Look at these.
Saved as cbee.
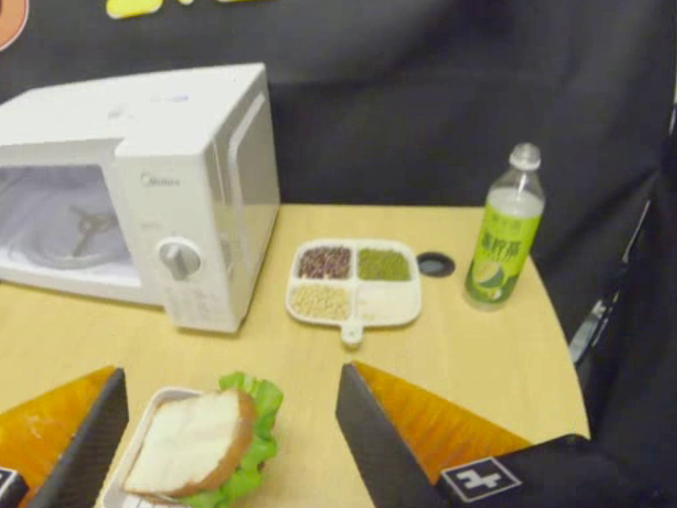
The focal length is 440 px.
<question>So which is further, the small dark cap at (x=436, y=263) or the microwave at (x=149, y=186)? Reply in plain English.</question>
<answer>Depth comparison of the small dark cap at (x=436, y=263) and the microwave at (x=149, y=186): the farther is the small dark cap.</answer>
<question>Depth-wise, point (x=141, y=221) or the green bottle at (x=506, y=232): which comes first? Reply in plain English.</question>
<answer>Out of point (x=141, y=221) and the green bottle at (x=506, y=232), closest to the camera is point (x=141, y=221).</answer>
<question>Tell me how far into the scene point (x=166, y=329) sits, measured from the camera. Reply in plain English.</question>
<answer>The estimated depth of point (x=166, y=329) from the camera is 45.4 cm.</answer>
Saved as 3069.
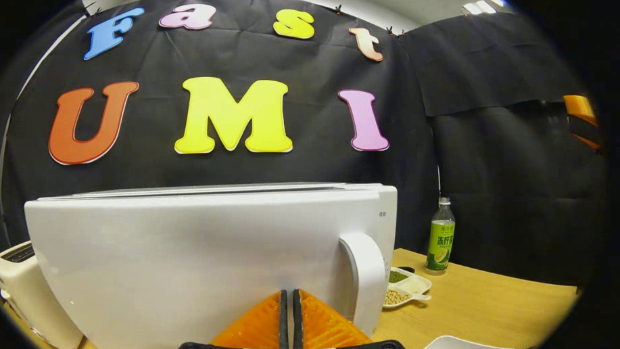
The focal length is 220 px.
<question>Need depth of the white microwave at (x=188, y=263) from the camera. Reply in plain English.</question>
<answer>Along the camera's viewing axis, the white microwave at (x=188, y=263) is 11.5 cm out.</answer>
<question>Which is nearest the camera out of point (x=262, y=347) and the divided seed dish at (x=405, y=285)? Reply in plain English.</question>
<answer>Of point (x=262, y=347) and the divided seed dish at (x=405, y=285), the camera is closer to point (x=262, y=347).</answer>
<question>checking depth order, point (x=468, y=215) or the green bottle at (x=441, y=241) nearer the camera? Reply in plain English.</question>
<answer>Comparing point (x=468, y=215) and the green bottle at (x=441, y=241), the smaller distance from the camera belongs to the green bottle at (x=441, y=241).</answer>
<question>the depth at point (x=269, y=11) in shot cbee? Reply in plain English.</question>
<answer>Seen from the camera, point (x=269, y=11) in shot cbee lies at a depth of 60.0 cm.</answer>
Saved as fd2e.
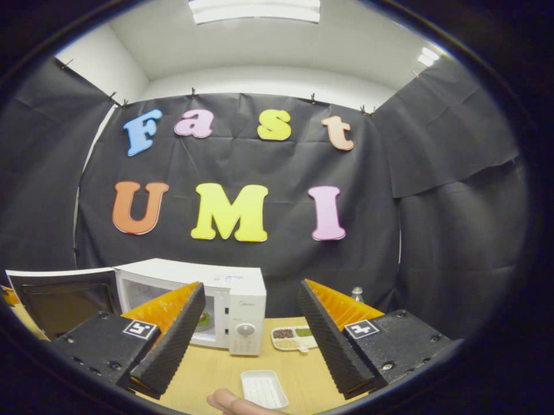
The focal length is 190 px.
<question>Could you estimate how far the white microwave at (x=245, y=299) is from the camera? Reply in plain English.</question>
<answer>The white microwave at (x=245, y=299) sits 34.7 cm from the camera.</answer>
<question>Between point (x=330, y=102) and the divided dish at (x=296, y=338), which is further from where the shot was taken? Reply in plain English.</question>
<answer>Between the divided dish at (x=296, y=338) and point (x=330, y=102), the more distant from the lens is point (x=330, y=102).</answer>
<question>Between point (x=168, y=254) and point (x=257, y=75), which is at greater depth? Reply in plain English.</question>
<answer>Of point (x=168, y=254) and point (x=257, y=75), the one sitting further away is point (x=257, y=75).</answer>
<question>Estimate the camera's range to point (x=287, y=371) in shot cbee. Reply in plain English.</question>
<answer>The scene depth at point (x=287, y=371) in shot cbee is 41.5 cm.</answer>
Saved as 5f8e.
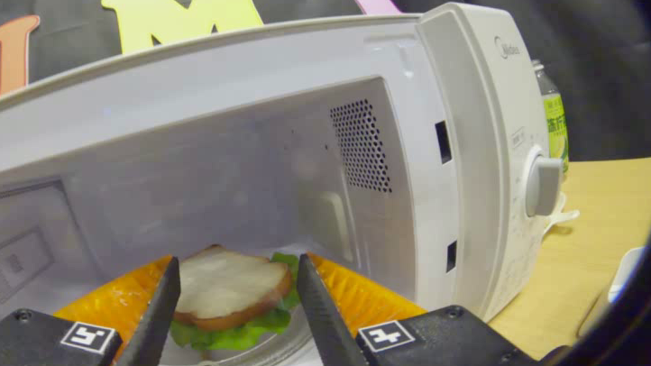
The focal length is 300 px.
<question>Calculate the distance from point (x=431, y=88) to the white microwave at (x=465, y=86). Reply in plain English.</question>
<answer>Measured point to point, point (x=431, y=88) and the white microwave at (x=465, y=86) are 2.1 cm apart.</answer>
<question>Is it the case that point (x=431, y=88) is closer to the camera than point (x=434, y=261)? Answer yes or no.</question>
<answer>Yes.</answer>
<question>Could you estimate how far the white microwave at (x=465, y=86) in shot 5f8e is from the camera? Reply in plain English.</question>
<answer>The distance from the camera to the white microwave at (x=465, y=86) in shot 5f8e is 13.6 cm.</answer>
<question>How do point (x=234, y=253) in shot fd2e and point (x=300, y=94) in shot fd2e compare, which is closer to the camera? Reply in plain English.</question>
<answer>Comparing how far point (x=234, y=253) in shot fd2e and point (x=300, y=94) in shot fd2e are from the camera, the nearer is point (x=234, y=253) in shot fd2e.</answer>
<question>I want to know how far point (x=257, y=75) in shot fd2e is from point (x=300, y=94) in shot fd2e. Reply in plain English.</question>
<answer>Between point (x=257, y=75) in shot fd2e and point (x=300, y=94) in shot fd2e, the distance is 92.5 cm.</answer>
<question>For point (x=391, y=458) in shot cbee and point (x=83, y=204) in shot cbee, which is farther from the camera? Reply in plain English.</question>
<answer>Of point (x=391, y=458) in shot cbee and point (x=83, y=204) in shot cbee, the one sitting further away is point (x=83, y=204) in shot cbee.</answer>
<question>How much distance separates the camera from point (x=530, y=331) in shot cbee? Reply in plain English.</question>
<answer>The distance from the camera to point (x=530, y=331) in shot cbee is 46.8 cm.</answer>
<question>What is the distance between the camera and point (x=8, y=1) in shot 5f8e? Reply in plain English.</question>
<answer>The camera's distance to point (x=8, y=1) in shot 5f8e comes out to 19.1 cm.</answer>
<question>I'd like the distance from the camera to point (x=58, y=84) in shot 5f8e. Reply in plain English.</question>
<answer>The camera sees point (x=58, y=84) in shot 5f8e at a depth of 6.5 cm.</answer>
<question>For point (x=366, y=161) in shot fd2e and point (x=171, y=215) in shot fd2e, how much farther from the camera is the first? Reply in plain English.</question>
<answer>Relative to the camera, point (x=366, y=161) in shot fd2e is deeper than point (x=171, y=215) in shot fd2e by 19.4 cm.</answer>
